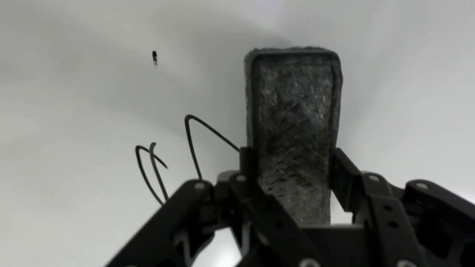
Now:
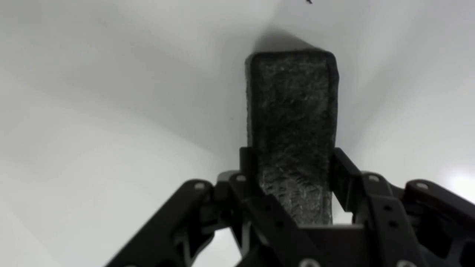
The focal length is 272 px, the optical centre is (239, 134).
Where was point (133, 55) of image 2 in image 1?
[35, 102]
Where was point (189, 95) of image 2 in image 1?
[80, 131]
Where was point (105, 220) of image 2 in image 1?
[26, 247]
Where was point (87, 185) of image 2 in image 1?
[8, 215]
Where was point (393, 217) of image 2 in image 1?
on the gripper
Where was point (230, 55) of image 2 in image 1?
[107, 97]
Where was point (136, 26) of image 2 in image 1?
[37, 80]
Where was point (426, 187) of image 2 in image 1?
on the gripper
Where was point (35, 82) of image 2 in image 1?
out of view
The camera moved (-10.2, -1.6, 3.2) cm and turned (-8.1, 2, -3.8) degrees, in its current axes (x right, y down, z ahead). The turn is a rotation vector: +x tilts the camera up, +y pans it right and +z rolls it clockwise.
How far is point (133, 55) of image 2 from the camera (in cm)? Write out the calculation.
Same point in image 1: (35, 102)
Lens distortion: small
Corrected for the turn = (35, 102) rotated by (8.1, -2, 3.8) degrees = (17, 46)
Disparity in x = 17 − 133 = -116 px
Pixels from centre = 17 − 239 = -222 px
Depth = (focal length × move right − pixels from centre × move ahead) ÷ disparity = (272 × (-10.2) − (-222) × 3.2) ÷ (-116) = (-2774.4 − (-710.4)) ÷ (-116) = -2064 ÷ (-116) = 17.8 cm
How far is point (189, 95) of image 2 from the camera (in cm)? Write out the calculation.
Same point in image 1: (80, 131)
Lens distortion: small
Corrected for the turn = (80, 131) rotated by (8.1, -2, 3.8) degrees = (66, 80)
Disparity in x = 66 − 189 = -123 px
Pixels from centre = 66 − 239 = -173 px
Depth = (focal length × move right − pixels from centre × move ahead) ÷ disparity = (272 × (-10.2) − (-173) × 3.2) ÷ (-123) = (-2774.4 − (-553.6)) ÷ (-123) = -2220.8 ÷ (-123) = 18.1 cm
